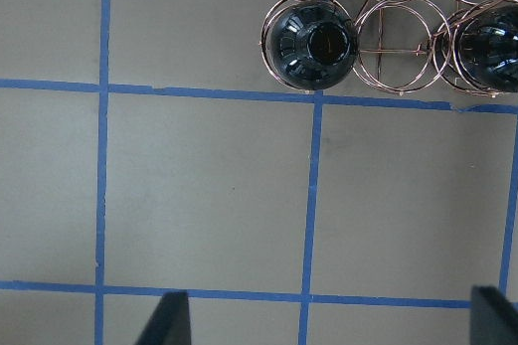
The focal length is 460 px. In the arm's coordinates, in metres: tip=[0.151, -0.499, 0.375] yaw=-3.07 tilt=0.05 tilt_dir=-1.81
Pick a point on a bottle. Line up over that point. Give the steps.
Bottle: pixel (313, 35)
Going straight down, the gripper lands at: (299, 165)
Gap right in the image ≈ 0.004 m
Gap up in the image ≈ 0.108 m
Image right, in the arm's axes = (cos(yaw), sin(yaw)) = (cos(-3.07), sin(-3.07)) = (-0.997, -0.072)
Image up, in the arm's axes = (-sin(yaw), cos(yaw)) = (0.072, -0.997)
Move = gap right * image right + gap up * image up = 0.004 * (-0.997, -0.072) + 0.108 * (0.072, -0.997) = (0.004, -0.108) m
Target = tip + move = (0.151, -0.499) + (0.004, -0.108) = (0.155, -0.607) m
Distance to move = sqrt(0.004^2 + (-0.108)^2) = 0.108 m
Lined up before the move (within 0.02 m)? 0.108 >= 0.02, so no
